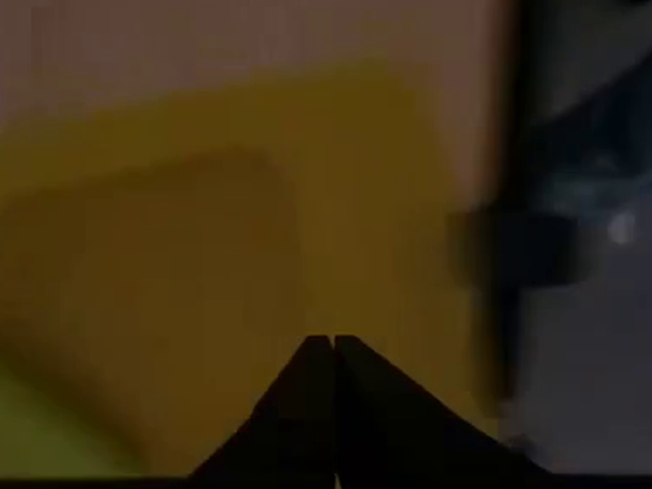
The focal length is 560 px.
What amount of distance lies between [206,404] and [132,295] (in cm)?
4.1

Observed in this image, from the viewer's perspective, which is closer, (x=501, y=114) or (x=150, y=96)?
(x=150, y=96)

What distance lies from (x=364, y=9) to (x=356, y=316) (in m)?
0.10

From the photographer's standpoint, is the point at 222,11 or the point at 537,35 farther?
the point at 537,35

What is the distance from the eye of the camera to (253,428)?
6.7 centimetres

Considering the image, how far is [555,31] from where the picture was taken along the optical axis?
0.21 metres

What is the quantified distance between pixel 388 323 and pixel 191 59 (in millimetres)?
104

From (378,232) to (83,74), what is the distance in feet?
0.33

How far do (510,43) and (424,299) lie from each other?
93 millimetres

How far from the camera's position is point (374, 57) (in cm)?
18.0

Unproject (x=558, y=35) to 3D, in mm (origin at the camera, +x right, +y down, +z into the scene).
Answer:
(82, -75, 208)

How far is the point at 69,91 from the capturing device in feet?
0.48

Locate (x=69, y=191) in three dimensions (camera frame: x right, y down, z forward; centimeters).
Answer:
(-7.1, -1.5, 14.8)

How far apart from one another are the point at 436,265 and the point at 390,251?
0.02m

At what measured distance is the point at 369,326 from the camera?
18.7cm

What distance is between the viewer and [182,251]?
0.16 m

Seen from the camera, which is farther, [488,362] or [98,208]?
[488,362]

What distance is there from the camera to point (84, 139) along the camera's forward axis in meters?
0.15

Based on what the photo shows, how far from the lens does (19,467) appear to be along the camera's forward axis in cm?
14.1

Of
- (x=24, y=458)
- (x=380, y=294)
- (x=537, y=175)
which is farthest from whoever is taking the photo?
(x=537, y=175)

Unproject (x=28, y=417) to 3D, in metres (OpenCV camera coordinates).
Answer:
(-0.081, 0.047, 0.142)

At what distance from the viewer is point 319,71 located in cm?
17.4

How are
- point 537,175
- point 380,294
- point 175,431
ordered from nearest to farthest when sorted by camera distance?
point 175,431 → point 380,294 → point 537,175
